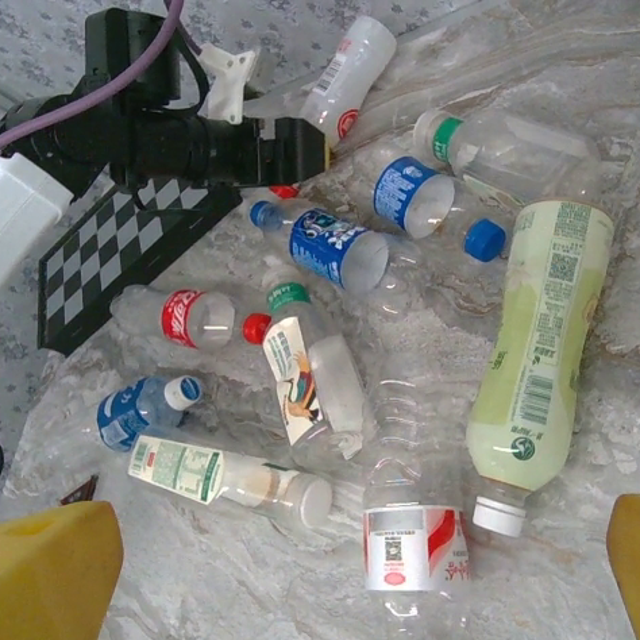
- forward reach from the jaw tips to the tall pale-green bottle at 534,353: 21.6 cm.
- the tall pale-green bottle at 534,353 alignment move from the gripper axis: Right 10.7 cm / down 8.2 cm.
